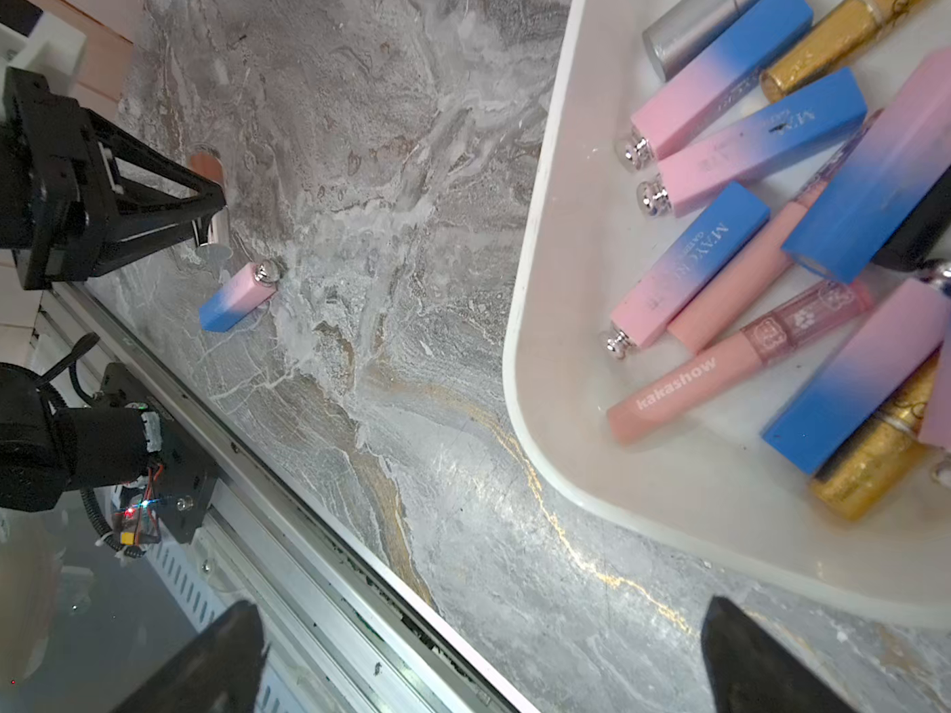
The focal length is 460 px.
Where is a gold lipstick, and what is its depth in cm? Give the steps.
Pixel: (861, 21)
Edges: (843, 1), (874, 40)
Apparent span = sqrt((874 - 843)^2 + (40 - 1)^2) = 50 px
Real span ≈ 1.8 cm
Distance = focal length * real span / apparent span = 460 * 1.8 / 50 = 16.6 cm
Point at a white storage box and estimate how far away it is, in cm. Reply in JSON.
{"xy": [947, 560], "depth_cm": 13.0}
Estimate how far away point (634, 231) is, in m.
0.220
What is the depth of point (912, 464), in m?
0.158
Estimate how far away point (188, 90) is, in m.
0.432
